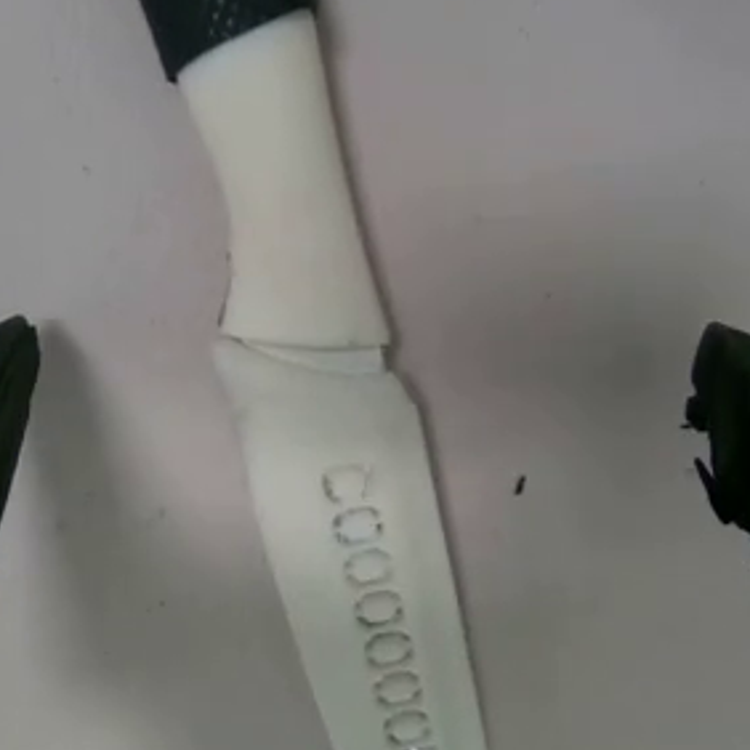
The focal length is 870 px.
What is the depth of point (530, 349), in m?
0.13
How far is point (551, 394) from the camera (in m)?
0.13
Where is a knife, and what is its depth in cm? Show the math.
Pixel: (325, 413)
Edges: (225, 380), (387, 340)
Span in pixels = √((387 − 225)² + (380 − 340)²) = 167 px
Physical span ≈ 2.4 cm
Distance = focal length × physical span ÷ span in pixels = 870 × 2.4 ÷ 167 = 12.5 cm
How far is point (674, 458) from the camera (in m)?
0.13
